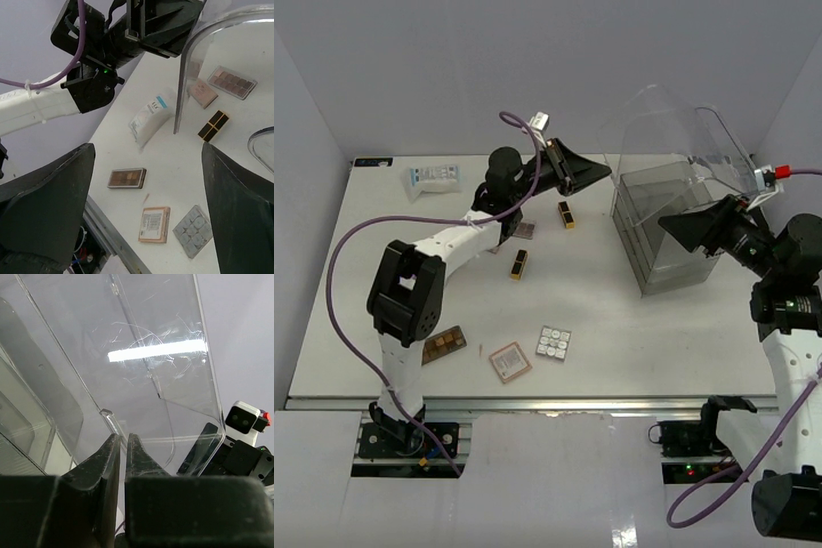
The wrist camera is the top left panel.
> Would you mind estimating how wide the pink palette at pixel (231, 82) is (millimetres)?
57 millimetres
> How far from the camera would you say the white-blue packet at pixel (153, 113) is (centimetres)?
69.2 centimetres
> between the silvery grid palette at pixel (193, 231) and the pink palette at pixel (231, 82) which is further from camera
the pink palette
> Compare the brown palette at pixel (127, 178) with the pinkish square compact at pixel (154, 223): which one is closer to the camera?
the pinkish square compact
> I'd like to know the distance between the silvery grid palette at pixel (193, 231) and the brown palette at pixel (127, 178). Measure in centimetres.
25.6 centimetres
